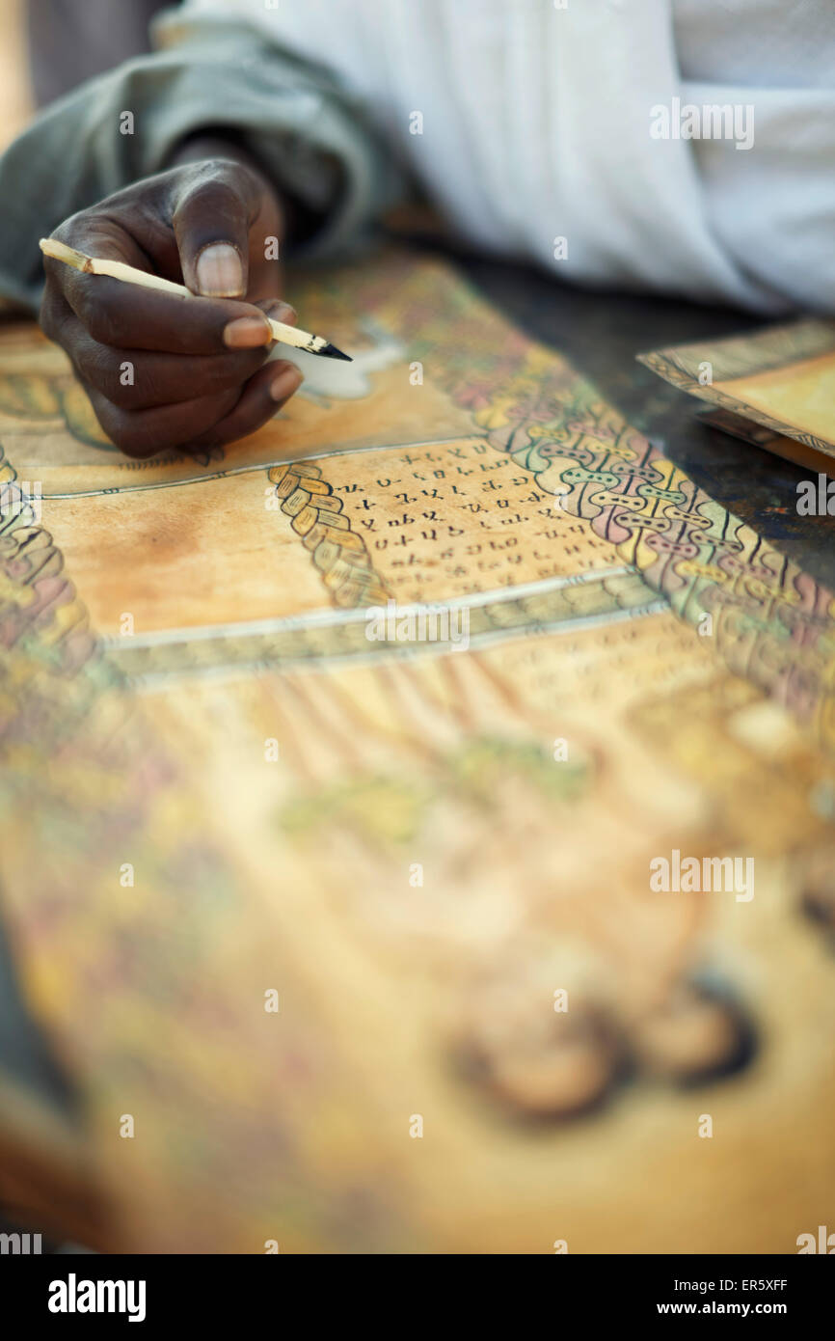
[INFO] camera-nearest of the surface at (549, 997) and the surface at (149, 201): the surface at (549, 997)
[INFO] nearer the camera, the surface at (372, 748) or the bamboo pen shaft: the surface at (372, 748)
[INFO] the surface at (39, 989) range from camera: 32.7 cm
